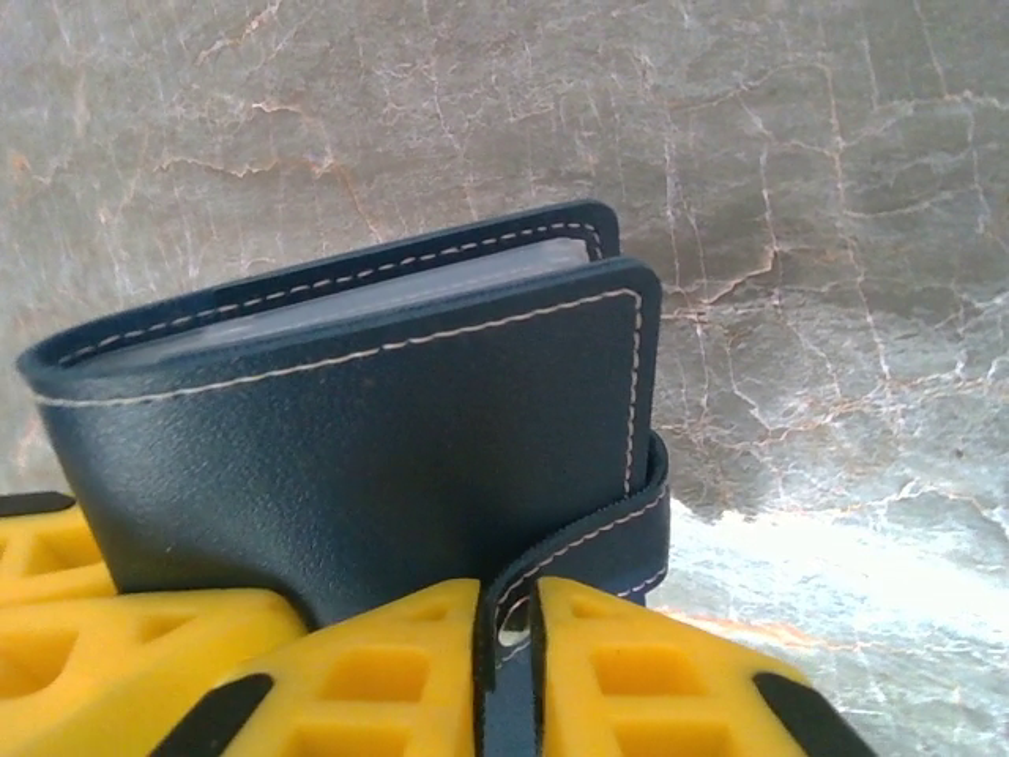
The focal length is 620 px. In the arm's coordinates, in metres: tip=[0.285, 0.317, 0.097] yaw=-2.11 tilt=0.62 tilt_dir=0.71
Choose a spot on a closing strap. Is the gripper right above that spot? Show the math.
Closing strap: at (607, 544)
Going straight down, the gripper lands at: (686, 443)
Offset right in the picture ≈ 0.009 m, after correcting for the viewing angle (in raw pixels, the point is left of the landing spot)
Offset up in the picture ≈ 0.008 m, after correcting for the viewing angle (in raw pixels, the point is below the landing spot)
Picture right, in the arm's axes = (cos(yaw), sin(yaw)) = (cos(-2.11), sin(-2.11)) = (-0.513, -0.858)
Picture up, in the arm's axes = (-sin(yaw), cos(yaw)) = (0.858, -0.513)
Move = offset right × picture right + offset up × picture up = 0.009 × (-0.513, -0.858) + 0.008 × (0.858, -0.513) = (0.002, -0.012) m
New position = tip + move = (0.285, 0.317) + (0.002, -0.012) = (0.287, 0.305) m
Distance to move = √(0.002² + (-0.012)²) = 0.012 m
Lined up (within 0.02 m)? 0.012 < 0.02, so yes
